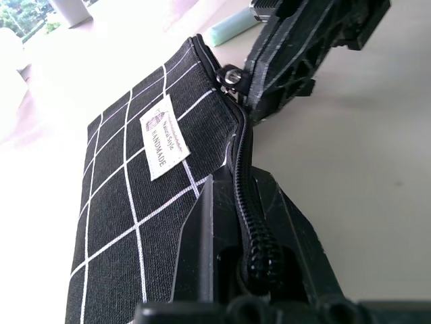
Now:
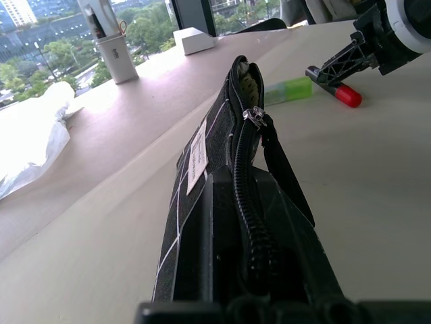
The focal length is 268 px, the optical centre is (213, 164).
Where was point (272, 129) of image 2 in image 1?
on the gripper
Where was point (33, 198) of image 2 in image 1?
out of view
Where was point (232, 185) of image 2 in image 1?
on the gripper
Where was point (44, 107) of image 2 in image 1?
out of view
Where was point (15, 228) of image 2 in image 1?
out of view
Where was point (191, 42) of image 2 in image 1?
out of view
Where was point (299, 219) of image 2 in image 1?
on the gripper
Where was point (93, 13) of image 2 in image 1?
out of view
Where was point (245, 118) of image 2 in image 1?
on the gripper
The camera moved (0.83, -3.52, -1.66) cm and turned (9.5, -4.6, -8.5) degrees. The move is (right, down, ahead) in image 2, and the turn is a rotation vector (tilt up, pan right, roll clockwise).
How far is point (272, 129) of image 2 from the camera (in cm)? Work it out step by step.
Same point in image 1: it moves with the camera, so can't triangulate
Depth by eye ≈ 10.8 cm
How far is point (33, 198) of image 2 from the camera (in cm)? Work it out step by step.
Same point in image 1: out of view, so can't triangulate
Depth by eye ≈ 28.7 cm
